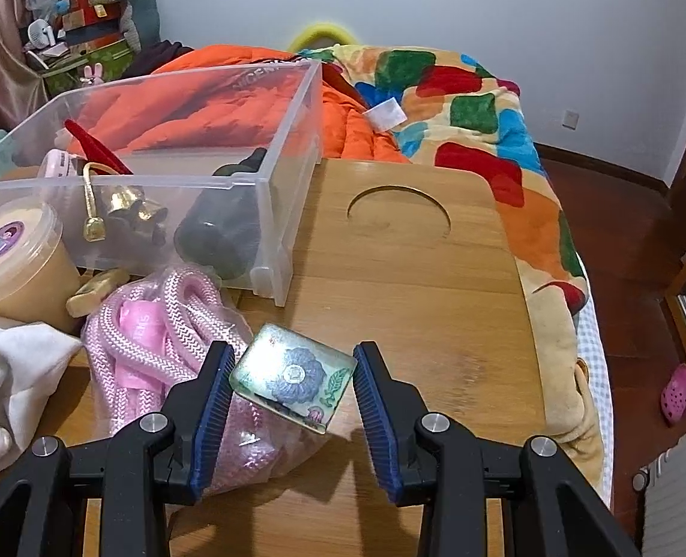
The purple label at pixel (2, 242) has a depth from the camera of 13 centimeters.
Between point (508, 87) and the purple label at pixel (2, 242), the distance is 82 centimeters.
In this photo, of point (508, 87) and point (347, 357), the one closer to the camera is point (347, 357).
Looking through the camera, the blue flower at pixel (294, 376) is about 11 centimeters away.
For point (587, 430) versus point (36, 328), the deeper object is point (587, 430).
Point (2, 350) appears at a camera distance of 11 centimeters.
